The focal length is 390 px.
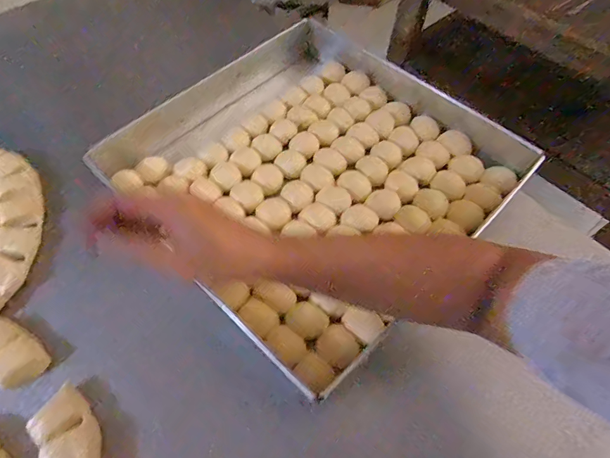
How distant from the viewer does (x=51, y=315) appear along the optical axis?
0.430 metres

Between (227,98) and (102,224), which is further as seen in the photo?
(227,98)

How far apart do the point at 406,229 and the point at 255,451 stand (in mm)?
297

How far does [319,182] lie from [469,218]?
0.193m

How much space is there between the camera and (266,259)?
46.3 cm

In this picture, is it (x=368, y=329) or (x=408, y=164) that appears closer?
(x=368, y=329)

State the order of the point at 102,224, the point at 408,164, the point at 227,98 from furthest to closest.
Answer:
the point at 227,98 → the point at 408,164 → the point at 102,224

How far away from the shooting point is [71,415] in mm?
366

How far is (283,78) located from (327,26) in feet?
0.337

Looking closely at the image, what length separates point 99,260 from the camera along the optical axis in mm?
458

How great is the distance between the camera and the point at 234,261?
1.514 feet

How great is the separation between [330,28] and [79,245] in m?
0.476

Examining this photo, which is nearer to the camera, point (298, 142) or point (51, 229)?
point (51, 229)

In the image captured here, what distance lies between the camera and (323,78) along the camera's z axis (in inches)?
24.45

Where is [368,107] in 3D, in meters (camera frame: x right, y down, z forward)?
(0.096, -0.183, 0.594)

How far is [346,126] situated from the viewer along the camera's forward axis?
577 millimetres

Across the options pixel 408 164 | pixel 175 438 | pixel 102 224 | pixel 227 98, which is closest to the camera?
pixel 175 438

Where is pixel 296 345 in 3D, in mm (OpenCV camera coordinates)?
(-9, 120, 410)

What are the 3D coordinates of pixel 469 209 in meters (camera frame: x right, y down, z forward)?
(0.206, -0.024, 0.506)

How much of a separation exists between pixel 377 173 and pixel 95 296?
1.256 feet

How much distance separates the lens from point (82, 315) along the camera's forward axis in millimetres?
434

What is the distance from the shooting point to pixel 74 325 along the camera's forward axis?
428 millimetres

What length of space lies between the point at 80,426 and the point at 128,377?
5.6cm
